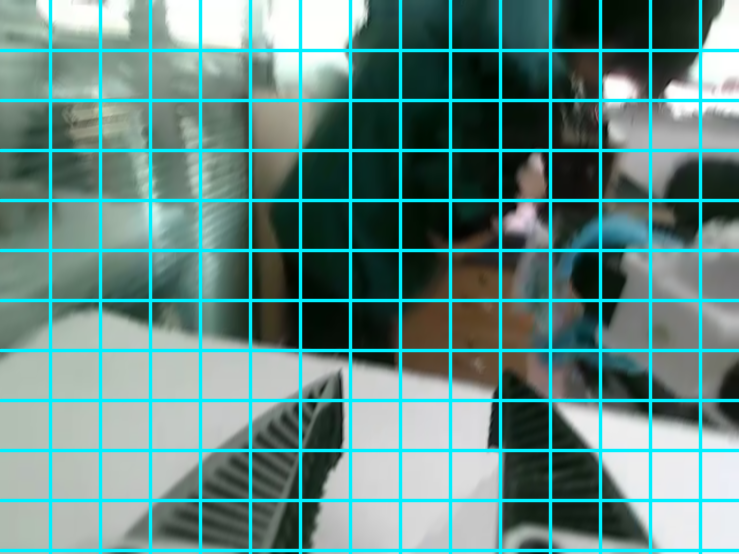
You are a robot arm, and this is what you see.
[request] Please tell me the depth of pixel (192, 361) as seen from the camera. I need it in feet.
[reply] 2
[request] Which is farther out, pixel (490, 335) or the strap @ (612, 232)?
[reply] pixel (490, 335)
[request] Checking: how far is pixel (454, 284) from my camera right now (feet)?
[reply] 5
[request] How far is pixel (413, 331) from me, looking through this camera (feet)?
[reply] 5
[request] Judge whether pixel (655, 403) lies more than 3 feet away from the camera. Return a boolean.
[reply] True
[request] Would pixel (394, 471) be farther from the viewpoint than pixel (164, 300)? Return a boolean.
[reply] False
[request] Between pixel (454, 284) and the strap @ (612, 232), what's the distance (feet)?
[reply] 4
